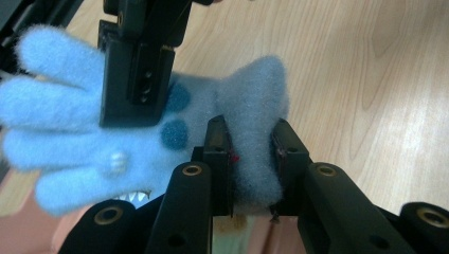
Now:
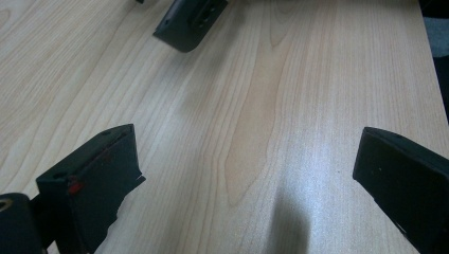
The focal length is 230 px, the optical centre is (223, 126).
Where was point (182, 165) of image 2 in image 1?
[346, 39]
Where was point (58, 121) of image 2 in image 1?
[271, 27]
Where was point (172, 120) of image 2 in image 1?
[335, 17]
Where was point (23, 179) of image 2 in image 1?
[265, 53]
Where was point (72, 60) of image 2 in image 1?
out of view
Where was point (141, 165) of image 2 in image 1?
[322, 41]
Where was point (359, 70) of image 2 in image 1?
out of view
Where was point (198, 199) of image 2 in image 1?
[358, 53]
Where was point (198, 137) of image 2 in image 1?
[353, 24]
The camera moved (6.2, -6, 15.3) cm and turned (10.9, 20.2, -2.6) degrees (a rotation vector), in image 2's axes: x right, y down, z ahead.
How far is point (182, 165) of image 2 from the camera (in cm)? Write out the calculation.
Match in image 1: (346, 39)
Lens distortion: small
Corrected for the turn = (346, 39) rotated by (-10.9, -20.2, 2.6) degrees = (254, 96)
Disparity in x = 254 - 182 = 72 px
Pixels from centre = 254 - 223 = 31 px
Depth = (focal length * move right - pixels from centre * move ahead) / disparity = (230 * 6.2 - 31 * 15.3) / 72 = (1426 - 474.3) / 72 = 951.7 / 72 = 13.2 cm
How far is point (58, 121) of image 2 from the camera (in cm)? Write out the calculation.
Match in image 1: (271, 27)
Lens distortion: small
Corrected for the turn = (271, 27) rotated by (-10.9, -20.2, 2.6) degrees = (192, 77)
Disparity in x = 192 - 58 = 134 px
Pixels from centre = 192 - 223 = -31 px
Depth = (focal length * move right - pixels from centre * move ahead) / disparity = (230 * 6.2 - (-31) * 15.3) / 134 = (1426 - (-474.3)) / 134 = 1900.3 / 134 = 14.2 cm
